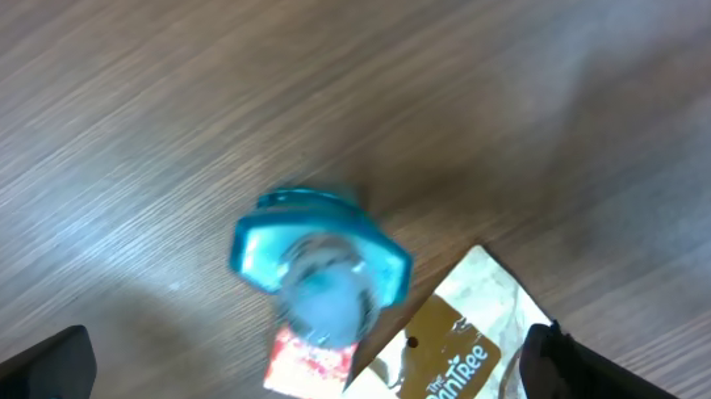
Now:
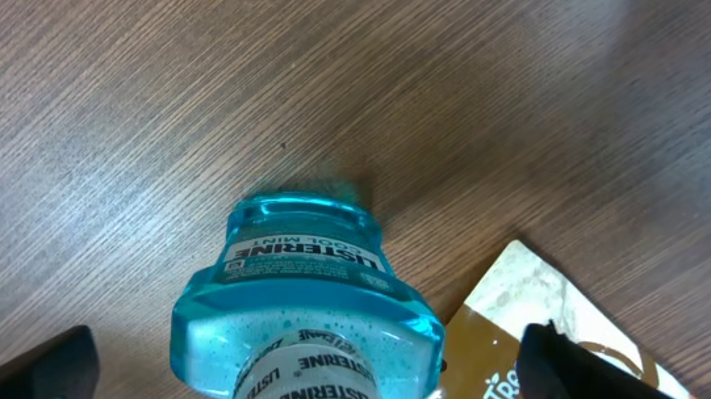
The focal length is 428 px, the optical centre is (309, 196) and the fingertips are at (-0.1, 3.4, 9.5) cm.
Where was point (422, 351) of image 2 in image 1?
[400, 262]
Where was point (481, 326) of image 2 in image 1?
[447, 312]
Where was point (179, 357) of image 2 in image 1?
[236, 256]
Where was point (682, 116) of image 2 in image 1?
[613, 165]
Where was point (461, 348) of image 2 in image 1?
[430, 329]
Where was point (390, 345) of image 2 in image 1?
[379, 257]
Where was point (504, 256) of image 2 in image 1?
[468, 258]
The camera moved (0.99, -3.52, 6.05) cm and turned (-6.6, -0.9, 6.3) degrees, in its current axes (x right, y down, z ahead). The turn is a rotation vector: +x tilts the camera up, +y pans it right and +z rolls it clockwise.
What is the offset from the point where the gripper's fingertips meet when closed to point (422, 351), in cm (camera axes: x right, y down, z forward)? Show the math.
Same point in image 1: (400, 262)
Lens distortion: small
Without the rotation = (400, 262) rotated by (6.6, 0.9, -6.3) degrees = (410, 202)
Shift in y = 202 − 351 = -149 px
Pixels from centre = 202 − 196 = 6 px
Depth = (focal length × move down − pixels from centre × move ahead) ÷ shift = (428 × (-3.52) − 6 × 6.05) ÷ (-149) = (-1506.56 − 36.3) ÷ (-149) = -1542.86 ÷ (-149) = 10.4 cm
Right of the camera = (x − centre x) × depth ÷ focal length = (422 − 309) × 10.4 ÷ 428 = 2.7 cm
Down from the camera = (y − centre y) × depth ÷ focal length = (351 − 196) × 10.4 ÷ 428 = 3.8 cm
Offset = (right, down, depth) − fingertips = (2.7, 3.8, 10.4) − (-0.1, 3.4, 9.5) = (2.8, 0.4, 0.9) cm
Between the fingers? maybe
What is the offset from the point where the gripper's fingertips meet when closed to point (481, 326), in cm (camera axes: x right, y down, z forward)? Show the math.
Same point in image 1: (447, 312)
Lens distortion: small
Without the rotation = (447, 312) rotated by (6.6, 0.9, -6.3) degrees = (460, 245)
Shift in y = 245 − 326 = -81 px
Pixels from centre = 245 − 196 = 49 px
Depth = (focal length × move down − pixels from centre × move ahead) ÷ shift = (428 × (-3.52) − 49 × 6.05) ÷ (-81) = (-1506.56 − 296.45) ÷ (-81) = -1803.01 ÷ (-81) = 22.3 cm
Right of the camera = (x − centre x) × depth ÷ focal length = (481 − 309) × 22.3 ÷ 428 = 9.0 cm
Down from the camera = (y − centre y) × depth ÷ focal length = (326 − 196) × 22.3 ÷ 428 = 6.8 cm
Offset = (right, down, depth) − fingertips = (9.0, 6.8, 22.3) − (-0.1, 3.4, 9.5) = (9.1, 3.4, 12.8) cm
Between the fingers? no
